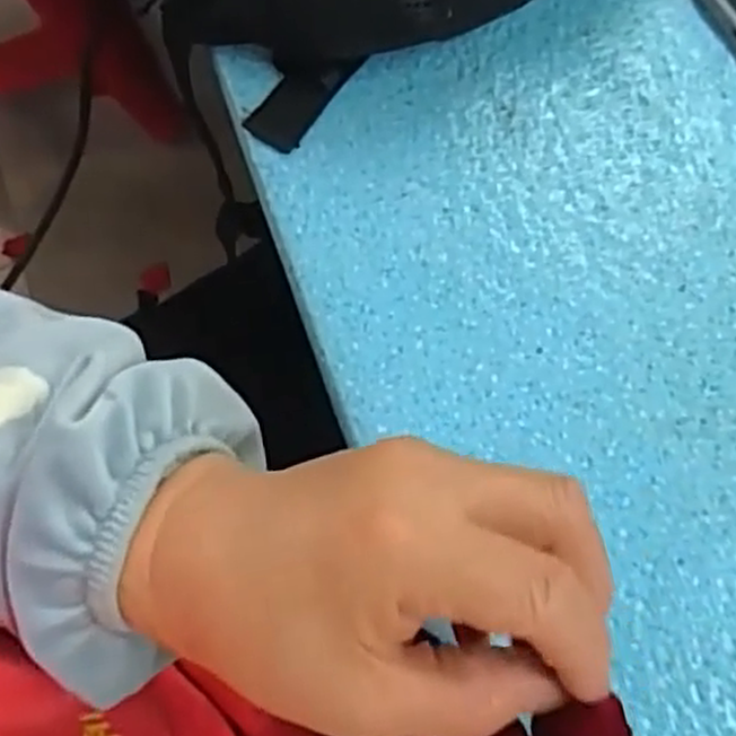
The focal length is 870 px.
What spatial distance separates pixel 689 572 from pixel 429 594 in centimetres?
14.0

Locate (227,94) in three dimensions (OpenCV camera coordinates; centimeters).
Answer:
(-6.0, -11.9, 37.3)

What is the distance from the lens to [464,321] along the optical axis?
343mm

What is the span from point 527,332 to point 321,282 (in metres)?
0.085

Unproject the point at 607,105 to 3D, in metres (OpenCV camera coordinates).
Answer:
(0.106, -0.116, 0.366)

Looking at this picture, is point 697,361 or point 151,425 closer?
point 151,425

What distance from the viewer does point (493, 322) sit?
1.121 ft

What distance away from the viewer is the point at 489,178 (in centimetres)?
36.0

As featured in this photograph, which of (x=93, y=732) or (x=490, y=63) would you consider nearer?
(x=93, y=732)

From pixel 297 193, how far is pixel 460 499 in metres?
0.185

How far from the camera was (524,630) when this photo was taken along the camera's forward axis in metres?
0.209

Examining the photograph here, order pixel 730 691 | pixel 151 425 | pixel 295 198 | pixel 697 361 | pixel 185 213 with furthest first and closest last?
pixel 185 213, pixel 295 198, pixel 697 361, pixel 730 691, pixel 151 425

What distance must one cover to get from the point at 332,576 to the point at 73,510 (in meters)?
0.077

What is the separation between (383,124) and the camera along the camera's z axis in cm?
37.1

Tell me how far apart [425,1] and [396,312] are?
122 mm

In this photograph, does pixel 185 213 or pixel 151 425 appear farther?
pixel 185 213

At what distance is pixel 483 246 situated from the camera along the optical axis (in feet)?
1.151

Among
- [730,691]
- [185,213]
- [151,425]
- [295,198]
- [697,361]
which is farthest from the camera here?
[185,213]

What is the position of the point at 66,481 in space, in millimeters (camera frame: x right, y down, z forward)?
(-80, 29, 247)

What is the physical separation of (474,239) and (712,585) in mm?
158

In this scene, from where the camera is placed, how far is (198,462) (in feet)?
0.882

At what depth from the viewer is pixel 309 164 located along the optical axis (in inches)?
14.46

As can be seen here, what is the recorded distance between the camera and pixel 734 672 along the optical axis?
0.299 metres
